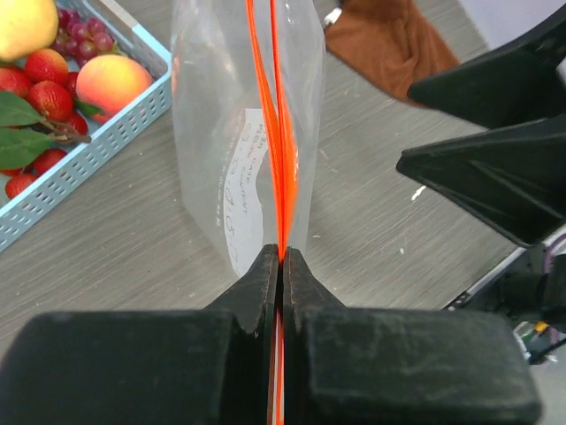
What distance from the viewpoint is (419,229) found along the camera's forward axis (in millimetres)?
489

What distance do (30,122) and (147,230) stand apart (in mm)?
155

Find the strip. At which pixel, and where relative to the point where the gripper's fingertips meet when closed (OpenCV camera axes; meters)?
[282, 257], offset (0.002, -0.001, -0.021)

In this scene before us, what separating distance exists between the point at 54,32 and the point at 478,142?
1.357ft

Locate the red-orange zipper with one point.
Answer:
(276, 133)

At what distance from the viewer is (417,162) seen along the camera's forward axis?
0.596 feet

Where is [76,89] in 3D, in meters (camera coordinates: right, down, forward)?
(-0.216, -0.130, 0.359)

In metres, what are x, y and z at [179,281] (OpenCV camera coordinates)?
(-0.120, 0.078, 0.402)

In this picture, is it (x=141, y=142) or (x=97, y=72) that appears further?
(x=141, y=142)

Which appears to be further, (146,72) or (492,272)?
(492,272)

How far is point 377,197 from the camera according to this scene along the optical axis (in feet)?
1.585

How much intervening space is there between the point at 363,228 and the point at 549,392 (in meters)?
0.355

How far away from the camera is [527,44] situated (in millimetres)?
211

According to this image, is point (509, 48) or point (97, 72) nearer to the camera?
point (509, 48)

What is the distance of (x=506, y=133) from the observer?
0.527ft

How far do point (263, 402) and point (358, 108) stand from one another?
0.486 m

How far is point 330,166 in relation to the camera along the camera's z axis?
0.476 meters

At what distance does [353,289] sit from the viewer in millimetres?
449

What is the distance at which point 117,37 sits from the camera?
0.395m
